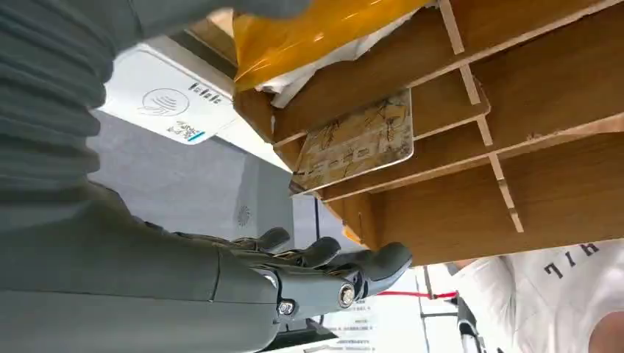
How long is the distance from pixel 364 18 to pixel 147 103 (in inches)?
6.22

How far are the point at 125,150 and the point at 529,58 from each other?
208.4 centimetres

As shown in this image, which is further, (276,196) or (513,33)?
(276,196)

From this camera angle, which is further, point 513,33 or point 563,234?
point 563,234

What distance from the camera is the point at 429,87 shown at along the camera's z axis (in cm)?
15.3

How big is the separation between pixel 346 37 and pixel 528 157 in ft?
0.505

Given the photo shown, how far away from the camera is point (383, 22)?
0.404ft

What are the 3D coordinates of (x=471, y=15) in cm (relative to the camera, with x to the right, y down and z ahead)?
(6.1, -6.3, 12.2)

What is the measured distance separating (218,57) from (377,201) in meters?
0.158

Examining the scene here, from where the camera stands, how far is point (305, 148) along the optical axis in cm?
15.3

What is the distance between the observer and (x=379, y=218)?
252mm

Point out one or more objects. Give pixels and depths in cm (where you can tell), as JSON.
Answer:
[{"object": "white card reader", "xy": [165, 99], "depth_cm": 21.0}, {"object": "patterned beige card", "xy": [355, 140]}]

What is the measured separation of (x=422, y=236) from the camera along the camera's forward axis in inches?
9.00

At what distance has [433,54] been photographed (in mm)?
128

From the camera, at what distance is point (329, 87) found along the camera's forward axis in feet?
0.517

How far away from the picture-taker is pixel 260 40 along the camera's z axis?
6.04 inches

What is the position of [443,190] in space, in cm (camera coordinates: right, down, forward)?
(9.5, 0.8, 23.0)

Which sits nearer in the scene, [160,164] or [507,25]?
[507,25]
